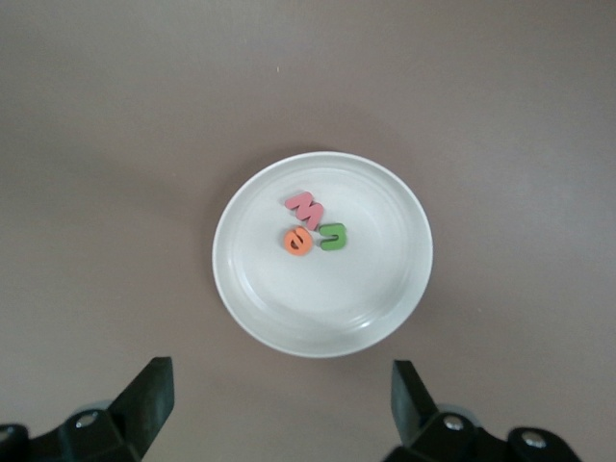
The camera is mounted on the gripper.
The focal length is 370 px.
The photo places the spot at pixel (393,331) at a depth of 38.7 centimeters.
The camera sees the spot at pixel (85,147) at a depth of 32.2 centimeters.
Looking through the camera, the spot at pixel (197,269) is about 35.9 centimeters away.
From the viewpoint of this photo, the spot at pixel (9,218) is 33.7 centimeters away.
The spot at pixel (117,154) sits 32.5 centimeters from the camera.
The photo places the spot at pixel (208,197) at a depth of 33.9 centimeters.
